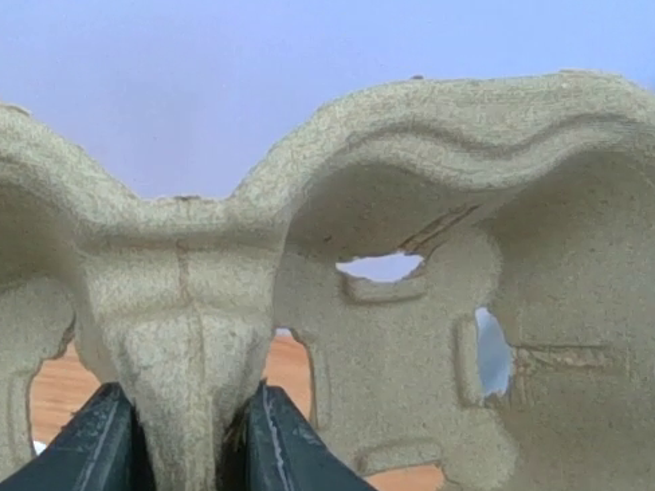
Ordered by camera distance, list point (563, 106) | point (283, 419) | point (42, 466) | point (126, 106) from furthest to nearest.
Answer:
point (126, 106), point (563, 106), point (283, 419), point (42, 466)

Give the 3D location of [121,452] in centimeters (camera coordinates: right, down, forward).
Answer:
(-2.7, 2.7, 11.0)

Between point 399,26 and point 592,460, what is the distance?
0.449 metres

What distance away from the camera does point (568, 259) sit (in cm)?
17.9

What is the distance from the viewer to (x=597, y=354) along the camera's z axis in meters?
0.175

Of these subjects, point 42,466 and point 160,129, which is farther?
point 160,129

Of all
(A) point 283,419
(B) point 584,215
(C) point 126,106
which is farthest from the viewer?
(C) point 126,106

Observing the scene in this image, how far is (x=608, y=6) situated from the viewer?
1.968 feet

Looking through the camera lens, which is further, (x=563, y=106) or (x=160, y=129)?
(x=160, y=129)

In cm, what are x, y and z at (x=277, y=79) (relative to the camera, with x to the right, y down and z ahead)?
(-3.7, -11.3, 60.3)

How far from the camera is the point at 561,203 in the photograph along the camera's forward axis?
172mm

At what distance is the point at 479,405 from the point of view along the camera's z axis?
186 mm

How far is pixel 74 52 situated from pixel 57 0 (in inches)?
1.54

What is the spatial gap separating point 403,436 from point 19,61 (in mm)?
469

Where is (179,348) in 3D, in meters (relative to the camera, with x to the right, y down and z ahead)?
(-0.021, 0.015, 0.121)

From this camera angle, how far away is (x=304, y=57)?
0.592 m

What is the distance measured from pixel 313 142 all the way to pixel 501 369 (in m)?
0.079

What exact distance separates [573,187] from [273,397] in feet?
0.232

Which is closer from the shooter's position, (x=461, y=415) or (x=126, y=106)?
(x=461, y=415)

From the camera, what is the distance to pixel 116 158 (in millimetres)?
632

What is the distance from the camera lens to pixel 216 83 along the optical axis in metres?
0.597

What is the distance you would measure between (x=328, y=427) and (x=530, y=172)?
64 mm

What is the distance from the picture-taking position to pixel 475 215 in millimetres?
160
